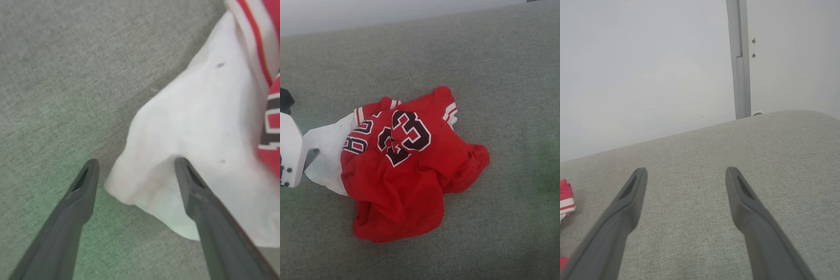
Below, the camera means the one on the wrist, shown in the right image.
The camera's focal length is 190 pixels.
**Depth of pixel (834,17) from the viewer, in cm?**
60.2 cm.

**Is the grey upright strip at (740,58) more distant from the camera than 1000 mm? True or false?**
False.

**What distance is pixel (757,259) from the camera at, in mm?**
71 mm.

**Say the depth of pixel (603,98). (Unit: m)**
0.494 m.

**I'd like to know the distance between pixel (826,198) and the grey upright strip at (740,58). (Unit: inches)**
19.0 in.

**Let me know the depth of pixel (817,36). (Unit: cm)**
61.6 cm.

